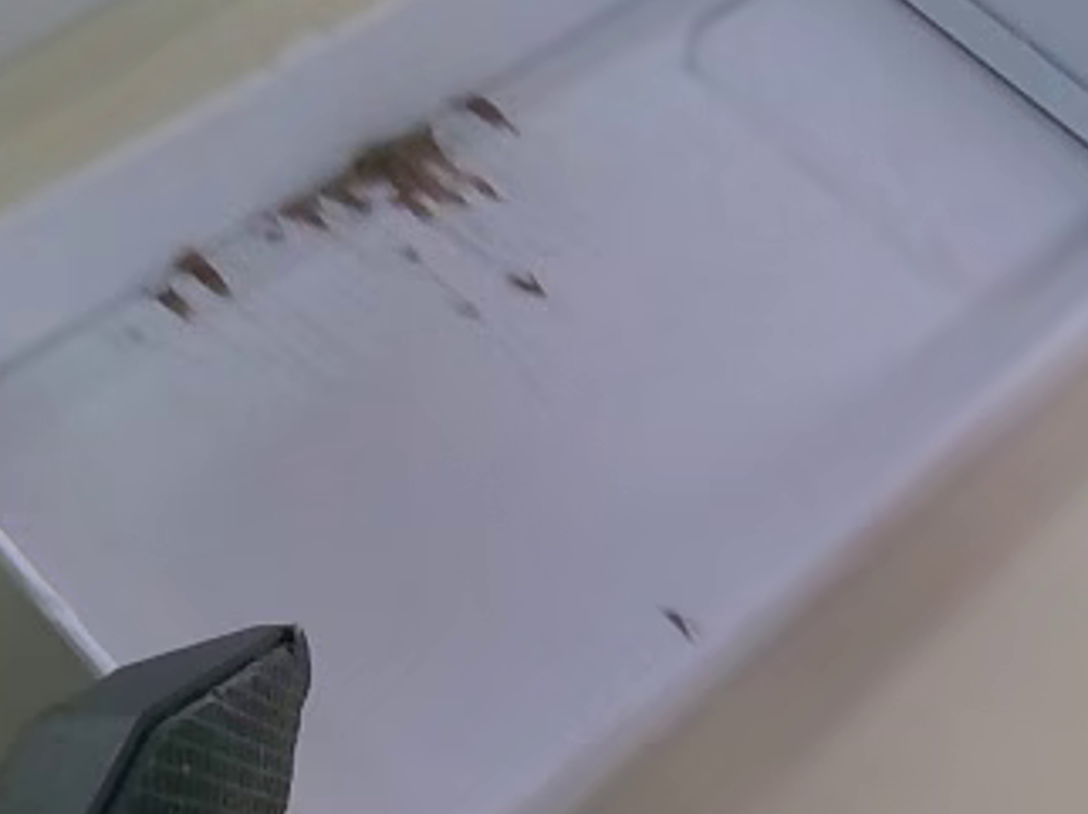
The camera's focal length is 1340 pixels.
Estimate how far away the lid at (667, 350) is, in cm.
27.4
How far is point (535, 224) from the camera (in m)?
0.288
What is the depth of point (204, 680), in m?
0.085
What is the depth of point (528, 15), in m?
0.298
